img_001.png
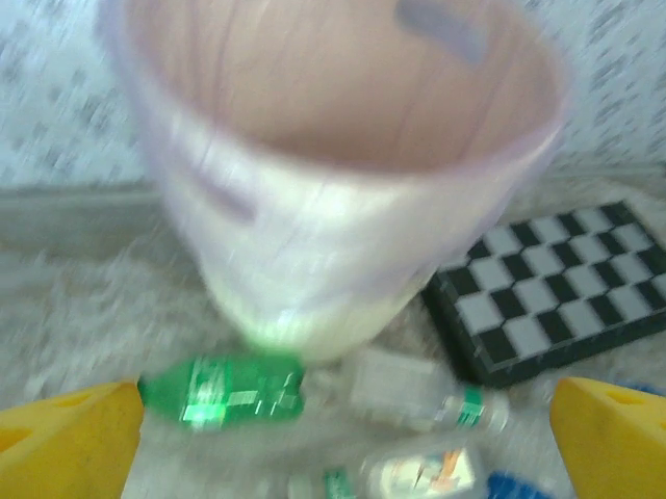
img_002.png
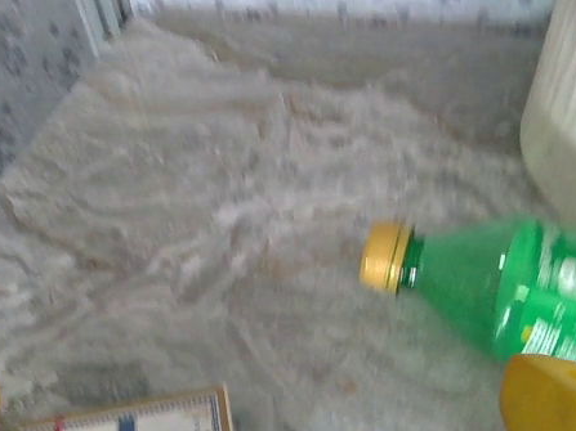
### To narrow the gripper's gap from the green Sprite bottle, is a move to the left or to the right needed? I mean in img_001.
left

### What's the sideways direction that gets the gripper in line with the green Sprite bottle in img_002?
right

